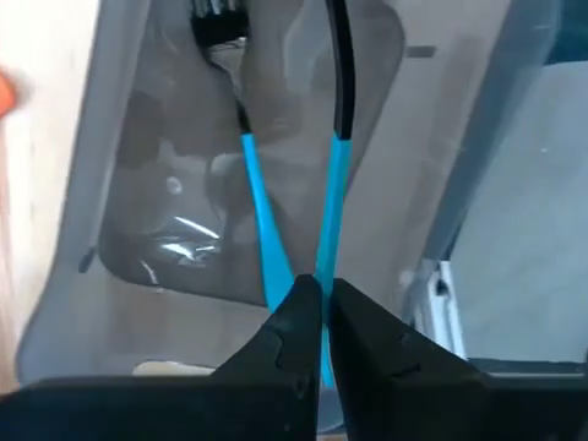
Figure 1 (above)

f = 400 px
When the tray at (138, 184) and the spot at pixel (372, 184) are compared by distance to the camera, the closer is the tray at (138, 184).
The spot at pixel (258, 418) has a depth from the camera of 0.035 m.
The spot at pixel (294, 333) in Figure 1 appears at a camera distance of 0.071 m.
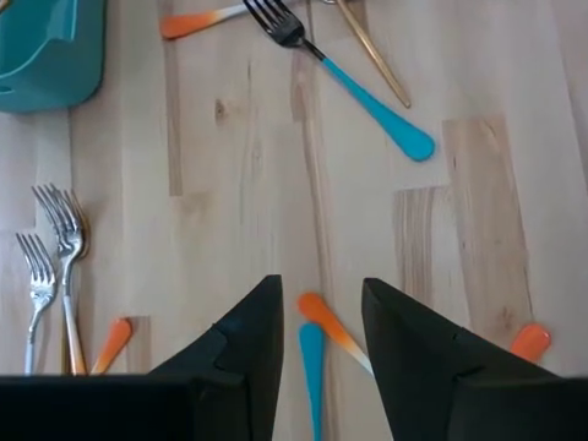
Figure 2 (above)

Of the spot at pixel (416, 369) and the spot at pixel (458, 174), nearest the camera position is the spot at pixel (416, 369).
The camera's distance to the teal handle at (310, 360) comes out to 0.290 m.
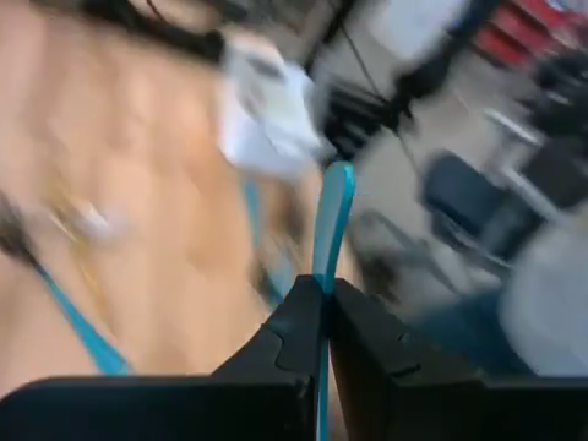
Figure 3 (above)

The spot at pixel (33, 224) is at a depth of 0.353 m.
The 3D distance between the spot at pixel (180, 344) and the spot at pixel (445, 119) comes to 2.853 m.
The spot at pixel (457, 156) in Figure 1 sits 0.235 m from the camera.
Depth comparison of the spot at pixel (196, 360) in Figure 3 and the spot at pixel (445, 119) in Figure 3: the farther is the spot at pixel (445, 119) in Figure 3.
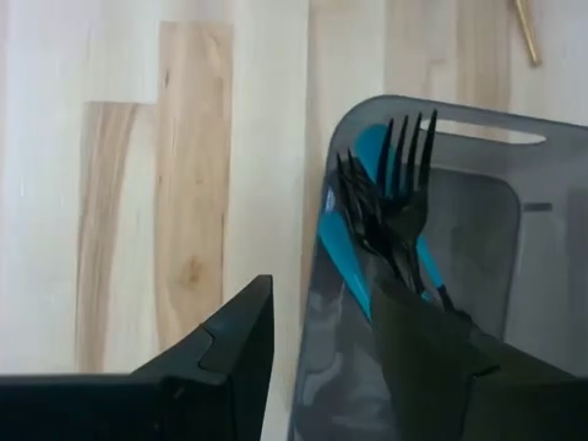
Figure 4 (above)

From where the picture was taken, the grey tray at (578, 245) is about 0.247 m away.
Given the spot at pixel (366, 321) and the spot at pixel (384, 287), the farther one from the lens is the spot at pixel (366, 321).
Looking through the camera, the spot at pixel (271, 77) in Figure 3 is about 0.654 m away.
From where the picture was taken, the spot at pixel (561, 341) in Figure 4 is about 0.246 m away.
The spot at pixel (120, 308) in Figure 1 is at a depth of 0.222 m.
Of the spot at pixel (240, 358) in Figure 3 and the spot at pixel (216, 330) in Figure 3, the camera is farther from the spot at pixel (216, 330) in Figure 3.
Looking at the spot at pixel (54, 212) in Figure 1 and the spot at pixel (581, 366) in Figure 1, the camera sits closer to the spot at pixel (54, 212) in Figure 1.
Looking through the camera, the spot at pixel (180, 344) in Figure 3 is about 0.352 m away.
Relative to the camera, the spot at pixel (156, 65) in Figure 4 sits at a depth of 0.232 m.
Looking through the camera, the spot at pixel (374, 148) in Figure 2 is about 0.303 m away.
